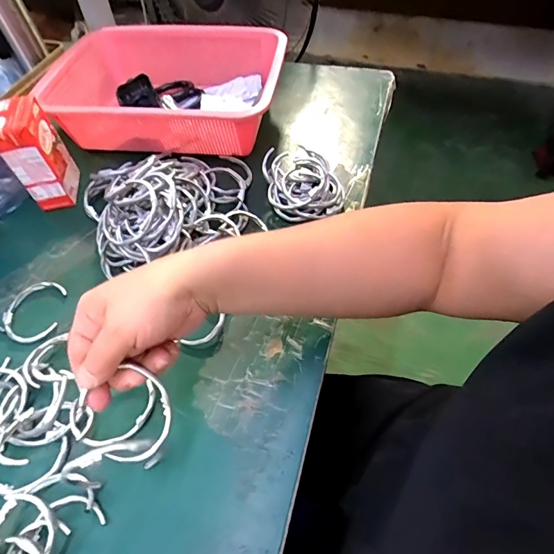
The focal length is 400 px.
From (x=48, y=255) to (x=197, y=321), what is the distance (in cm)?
25.9

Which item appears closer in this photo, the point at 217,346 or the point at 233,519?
the point at 233,519

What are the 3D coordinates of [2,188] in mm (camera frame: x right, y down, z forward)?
(-330, -106, 485)

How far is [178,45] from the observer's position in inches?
22.64

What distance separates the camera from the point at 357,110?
591 millimetres

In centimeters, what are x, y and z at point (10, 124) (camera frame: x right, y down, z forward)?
(-26.7, -15.2, 40.5)

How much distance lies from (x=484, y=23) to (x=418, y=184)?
0.777 meters

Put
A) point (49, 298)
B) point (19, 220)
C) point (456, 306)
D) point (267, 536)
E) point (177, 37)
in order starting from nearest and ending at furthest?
point (267, 536) → point (456, 306) → point (49, 298) → point (19, 220) → point (177, 37)

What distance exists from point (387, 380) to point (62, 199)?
46.8cm

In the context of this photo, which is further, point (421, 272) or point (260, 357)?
point (260, 357)

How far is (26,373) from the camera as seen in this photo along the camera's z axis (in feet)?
1.129

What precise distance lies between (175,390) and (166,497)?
0.081 meters

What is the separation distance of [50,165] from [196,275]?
0.293m

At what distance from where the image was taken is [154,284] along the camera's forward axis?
0.256 metres

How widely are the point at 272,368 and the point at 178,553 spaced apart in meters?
0.148

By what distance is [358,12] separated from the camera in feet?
5.640

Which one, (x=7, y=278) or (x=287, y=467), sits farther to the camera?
(x=7, y=278)

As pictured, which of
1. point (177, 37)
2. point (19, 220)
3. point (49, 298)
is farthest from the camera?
point (177, 37)

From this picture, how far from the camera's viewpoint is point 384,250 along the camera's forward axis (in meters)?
0.303

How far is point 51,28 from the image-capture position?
1.915 metres

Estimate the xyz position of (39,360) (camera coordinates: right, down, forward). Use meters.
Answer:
(-0.209, 0.074, 0.353)

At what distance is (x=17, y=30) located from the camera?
0.571 m

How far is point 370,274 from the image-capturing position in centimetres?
31.1
